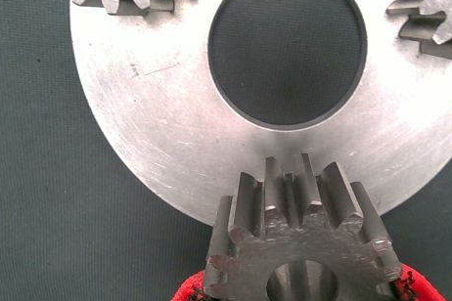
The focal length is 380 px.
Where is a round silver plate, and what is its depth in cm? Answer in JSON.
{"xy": [160, 109], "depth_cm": 12.5}
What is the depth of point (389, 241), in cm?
7.5
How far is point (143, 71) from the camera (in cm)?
12.0
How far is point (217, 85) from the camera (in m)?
0.13
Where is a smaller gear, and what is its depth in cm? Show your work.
Pixel: (276, 284)
Edge pixels: (213, 235), (396, 278)
Span in the image = sqrt((396 - 213)**2 + (278 - 235)**2) = 188 px
Physical span ~ 3.9 cm
Depth = focal length * physical span / span in the image = 380 * 3.9 / 188 = 7.9 cm
